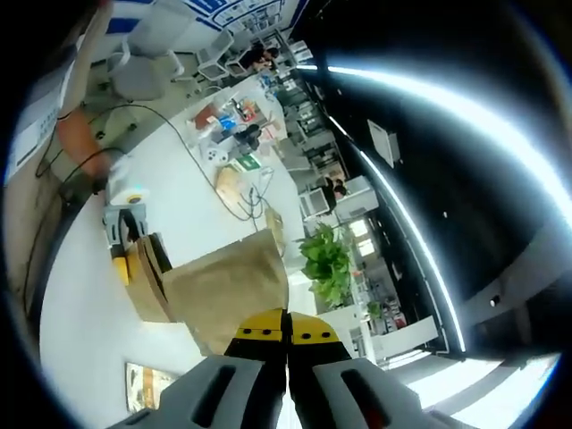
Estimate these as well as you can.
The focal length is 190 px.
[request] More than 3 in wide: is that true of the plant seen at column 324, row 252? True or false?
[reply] True
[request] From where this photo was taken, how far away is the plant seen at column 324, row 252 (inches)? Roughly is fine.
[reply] 31
